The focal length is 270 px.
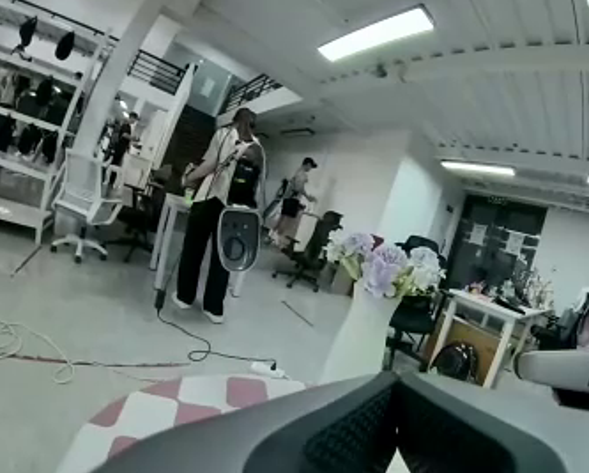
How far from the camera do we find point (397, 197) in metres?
3.874

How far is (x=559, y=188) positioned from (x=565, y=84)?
234.6cm

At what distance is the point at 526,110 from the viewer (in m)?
2.026

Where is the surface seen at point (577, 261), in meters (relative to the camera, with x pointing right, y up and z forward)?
(4.740, -0.409, 2.850)

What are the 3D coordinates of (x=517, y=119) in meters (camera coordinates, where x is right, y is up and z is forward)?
(2.480, 1.468, 2.251)

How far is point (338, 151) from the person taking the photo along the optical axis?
4868 mm

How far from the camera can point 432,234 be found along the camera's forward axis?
4.327m

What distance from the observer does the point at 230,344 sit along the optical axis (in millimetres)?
1799

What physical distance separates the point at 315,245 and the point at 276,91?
127.37 inches

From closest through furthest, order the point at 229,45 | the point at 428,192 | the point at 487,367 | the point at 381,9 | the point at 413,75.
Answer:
1. the point at 487,367
2. the point at 381,9
3. the point at 413,75
4. the point at 229,45
5. the point at 428,192

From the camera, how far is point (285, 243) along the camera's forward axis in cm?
405.2

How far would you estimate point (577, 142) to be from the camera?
6.192ft

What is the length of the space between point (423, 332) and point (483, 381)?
615 millimetres

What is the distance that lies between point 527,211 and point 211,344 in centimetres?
509.4

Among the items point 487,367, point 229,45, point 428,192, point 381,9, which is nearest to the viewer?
point 487,367

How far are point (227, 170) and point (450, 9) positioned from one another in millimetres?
2130

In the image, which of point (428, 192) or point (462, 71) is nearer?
point (462, 71)

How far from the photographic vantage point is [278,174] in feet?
20.247

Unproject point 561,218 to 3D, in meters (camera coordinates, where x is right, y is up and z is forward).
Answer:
(4.656, 0.387, 3.170)

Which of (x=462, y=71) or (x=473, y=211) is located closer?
(x=462, y=71)

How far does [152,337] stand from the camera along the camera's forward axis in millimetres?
1613

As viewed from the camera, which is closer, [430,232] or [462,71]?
[462,71]

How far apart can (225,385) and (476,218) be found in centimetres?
535.0
